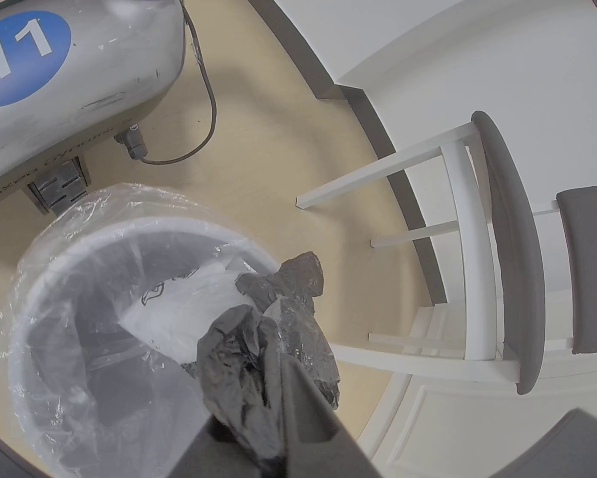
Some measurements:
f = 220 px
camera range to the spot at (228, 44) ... 532 mm
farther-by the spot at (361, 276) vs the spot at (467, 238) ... 451 mm
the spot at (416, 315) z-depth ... 986 mm
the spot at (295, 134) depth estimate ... 630 mm
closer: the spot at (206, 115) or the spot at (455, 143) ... the spot at (455, 143)
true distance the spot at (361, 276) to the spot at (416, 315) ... 528 mm
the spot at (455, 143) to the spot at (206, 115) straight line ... 488 mm
